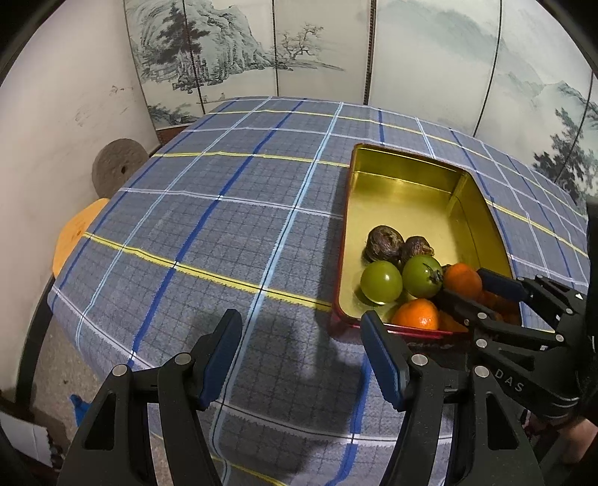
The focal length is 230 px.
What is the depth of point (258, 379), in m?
0.159
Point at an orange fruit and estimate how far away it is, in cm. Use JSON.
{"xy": [418, 313], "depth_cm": 15.1}
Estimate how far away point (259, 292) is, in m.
0.205
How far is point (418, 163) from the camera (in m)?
0.266
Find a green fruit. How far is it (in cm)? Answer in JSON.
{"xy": [381, 282], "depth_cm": 17.3}
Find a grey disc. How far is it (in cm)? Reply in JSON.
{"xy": [121, 157], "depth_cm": 105.7}
